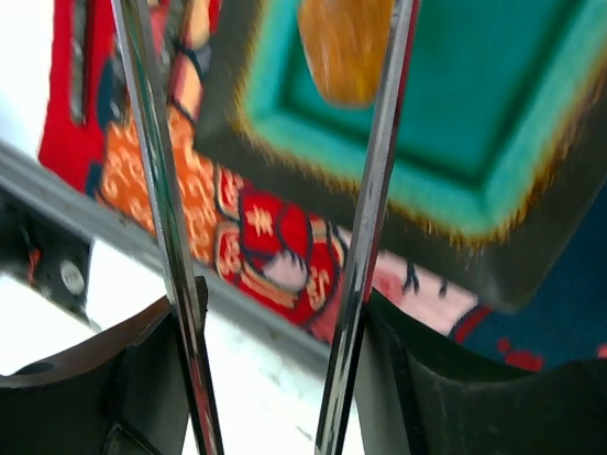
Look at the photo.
<question>Camera-to-pixel (75, 10) range? Use inches.</question>
<answer>12.0</answer>
<question>Point to a metal rail.</question>
<answer>(47, 197)</answer>
